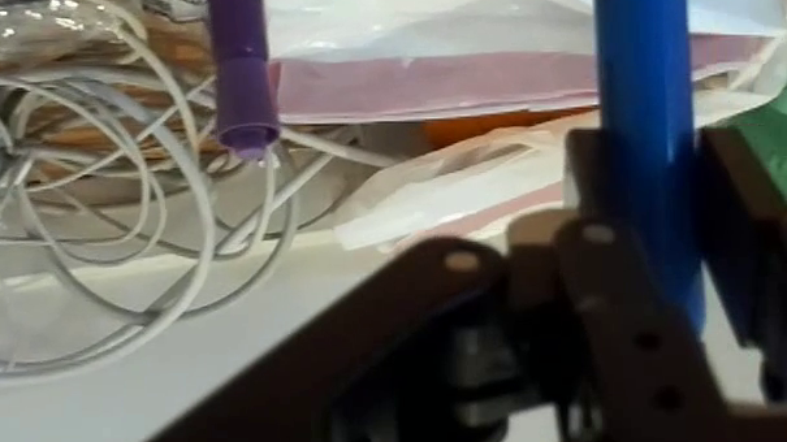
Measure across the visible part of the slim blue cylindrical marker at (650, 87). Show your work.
Actual size ~ 1.6 cm
Endpoints: (600, 91), (692, 85)
Size in pixels = sqrt((692 - 600)**2 + (91 - 85)**2) = 92 px
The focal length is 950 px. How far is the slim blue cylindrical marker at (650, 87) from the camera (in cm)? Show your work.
Depth = focal length * actual size / size in pixels = 950 * 1.6 / 92 = 16.5 cm
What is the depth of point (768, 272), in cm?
12.9
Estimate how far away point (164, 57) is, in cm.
41.0
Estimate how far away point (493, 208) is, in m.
0.510
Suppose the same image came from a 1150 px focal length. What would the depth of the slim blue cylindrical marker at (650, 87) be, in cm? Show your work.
Depth = focal length * actual size / size in pixels = 1150 * 1.6 / 92 = 20.0 cm
